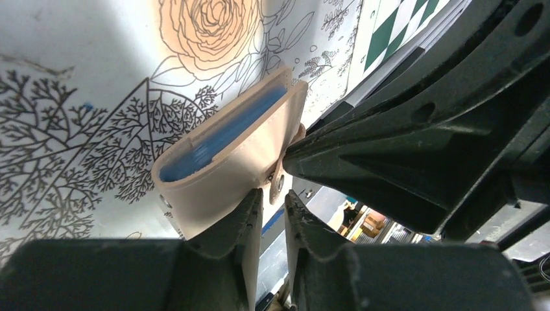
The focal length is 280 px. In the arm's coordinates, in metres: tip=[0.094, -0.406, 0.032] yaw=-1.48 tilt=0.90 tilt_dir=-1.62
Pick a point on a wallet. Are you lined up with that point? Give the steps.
Wallet: at (222, 161)
Going straight down, the gripper lands at: (266, 189)
Gap right in the picture ≈ -0.019 m
Gap up in the picture ≈ 0.046 m
Picture right, in the arm's axes = (cos(yaw), sin(yaw)) = (cos(-1.48), sin(-1.48)) = (0.091, -0.996)
Picture up, in the arm's axes = (-sin(yaw), cos(yaw)) = (0.996, 0.091)
Move = gap right × picture right + gap up × picture up = -0.019 × (0.091, -0.996) + 0.046 × (0.996, 0.091) = (0.044, 0.023) m
Goal = tip + move = (0.094, -0.406) + (0.044, 0.023) = (0.138, -0.383) m
Distance to move = √(0.044² + 0.023²) = 0.050 m
Lined up (within 0.02 m)? 0.050 ≥ 0.02, so no
